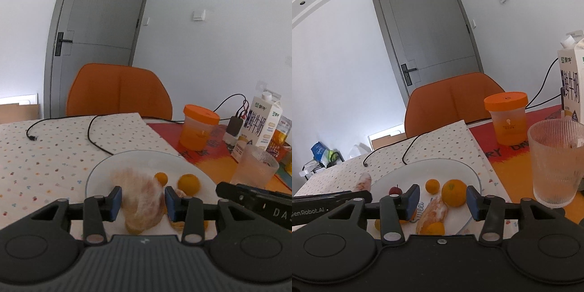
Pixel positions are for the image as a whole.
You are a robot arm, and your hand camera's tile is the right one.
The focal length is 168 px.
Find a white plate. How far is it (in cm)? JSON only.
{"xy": [466, 170], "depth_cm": 25.8}
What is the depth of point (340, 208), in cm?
7.3
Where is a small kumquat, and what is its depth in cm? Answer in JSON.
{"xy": [432, 186], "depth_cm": 27.0}
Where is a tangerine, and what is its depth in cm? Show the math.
Location: (453, 192)
Opposite edges: (452, 207), (454, 179)
Apparent size = √((454 − 452)² + (207 − 179)²) = 28 px
True size ≈ 4.0 cm
Distance from the camera = focal length × true size ÷ apparent size = 168 × 4.0 ÷ 28 = 24.0 cm
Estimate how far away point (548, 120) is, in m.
0.196
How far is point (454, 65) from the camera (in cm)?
154.0
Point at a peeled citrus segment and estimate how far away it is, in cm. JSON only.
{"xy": [434, 213], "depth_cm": 20.8}
